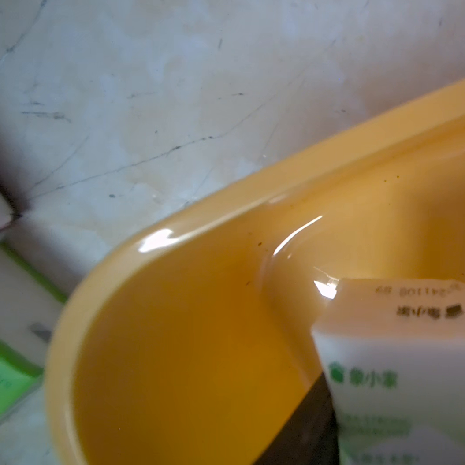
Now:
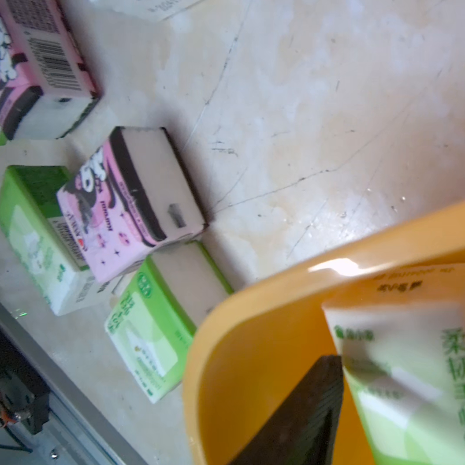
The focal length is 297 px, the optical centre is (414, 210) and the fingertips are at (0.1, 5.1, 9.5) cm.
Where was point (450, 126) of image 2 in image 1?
[347, 93]
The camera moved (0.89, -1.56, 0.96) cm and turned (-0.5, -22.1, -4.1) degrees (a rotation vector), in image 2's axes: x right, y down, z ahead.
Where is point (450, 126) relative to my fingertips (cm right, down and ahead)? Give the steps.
In image 1: (347, 93)
Lens distortion: small
With the camera's turn undone = (347, 93) rotated by (0.5, 22.1, 4.1) degrees = (472, 90)
Parallax in y = 90 - 126 = -36 px
Pixels from centre = 90 - 210 = -120 px
Depth = (focal length * move down - pixels from centre * move ahead) / parallax = (297 * (-1.56) - (-120) * 0.96) / (-36) = (-463.32 - (-115.2)) / (-36) = -348.12 / (-36) = 9.7 cm
Right of the camera ~ 1.2 cm
Down from the camera ~ -2.5 cm
Offset = (right, down, depth) - fingertips = (1.2, -2.5, 9.7) - (0.1, 5.1, 9.5) = (1.1, -7.6, 0.2) cm
Between the fingers? no
